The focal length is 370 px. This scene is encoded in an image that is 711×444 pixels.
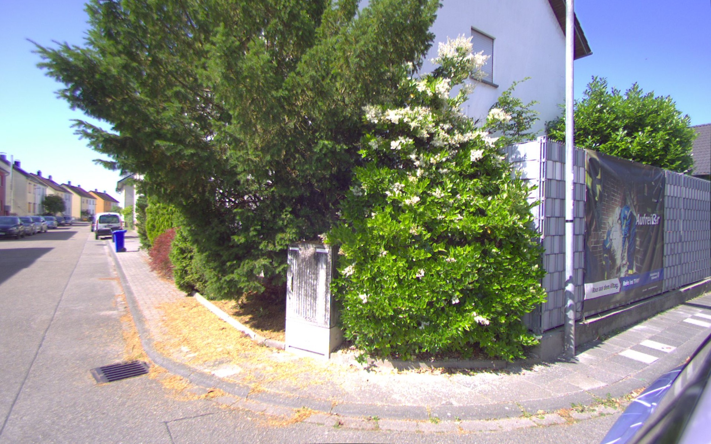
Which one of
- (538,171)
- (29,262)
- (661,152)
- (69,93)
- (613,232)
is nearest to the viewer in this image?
(69,93)

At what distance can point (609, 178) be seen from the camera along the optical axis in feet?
16.0

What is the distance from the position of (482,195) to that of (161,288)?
7025 millimetres

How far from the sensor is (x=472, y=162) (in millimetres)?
3920

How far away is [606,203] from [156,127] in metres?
5.57

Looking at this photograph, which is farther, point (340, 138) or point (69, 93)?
point (340, 138)

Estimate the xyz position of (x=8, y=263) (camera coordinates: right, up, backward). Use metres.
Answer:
(-10.89, -1.40, -11.70)

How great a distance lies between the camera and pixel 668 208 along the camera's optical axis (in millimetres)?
6256

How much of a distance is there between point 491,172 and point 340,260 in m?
1.95

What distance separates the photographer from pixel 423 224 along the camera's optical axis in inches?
145

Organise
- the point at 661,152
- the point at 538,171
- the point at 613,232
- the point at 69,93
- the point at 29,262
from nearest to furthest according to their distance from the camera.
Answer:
1. the point at 69,93
2. the point at 538,171
3. the point at 613,232
4. the point at 661,152
5. the point at 29,262

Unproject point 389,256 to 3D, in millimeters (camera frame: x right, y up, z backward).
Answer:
(389, -370, -3663)

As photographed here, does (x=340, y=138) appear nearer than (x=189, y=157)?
No

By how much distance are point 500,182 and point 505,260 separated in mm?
763

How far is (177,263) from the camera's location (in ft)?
23.1

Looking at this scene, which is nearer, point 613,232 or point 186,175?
point 186,175

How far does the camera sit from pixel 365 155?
13.8 feet

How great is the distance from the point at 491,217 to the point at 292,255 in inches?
85.1

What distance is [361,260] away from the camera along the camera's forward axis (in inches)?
151

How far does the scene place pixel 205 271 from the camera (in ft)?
15.5

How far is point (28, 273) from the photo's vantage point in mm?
9985

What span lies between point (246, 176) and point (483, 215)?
2.41 m

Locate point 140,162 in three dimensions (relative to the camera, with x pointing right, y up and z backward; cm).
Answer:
(-237, 60, -415)
